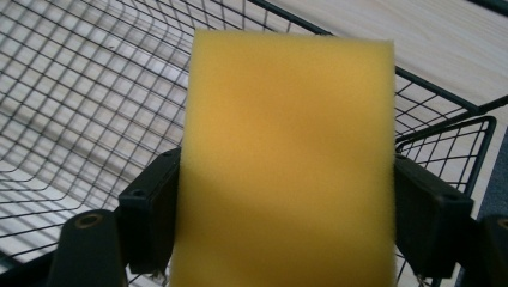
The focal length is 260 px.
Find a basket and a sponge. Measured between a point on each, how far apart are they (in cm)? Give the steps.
Basket: at (96, 54), depth ≈ 19.8 cm
Sponge: at (284, 211), depth ≈ 7.7 cm
Gap across the image ≈ 15.6 cm
Depth gap = 19.8 - 7.7 = 12.1 cm
Straight-line distance = √(gap across the image² + depth gap²) = √(15.6² + 12.1²) = 19.7 cm
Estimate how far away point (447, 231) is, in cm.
6.3
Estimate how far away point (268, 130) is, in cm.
7.9
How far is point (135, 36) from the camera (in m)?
0.200
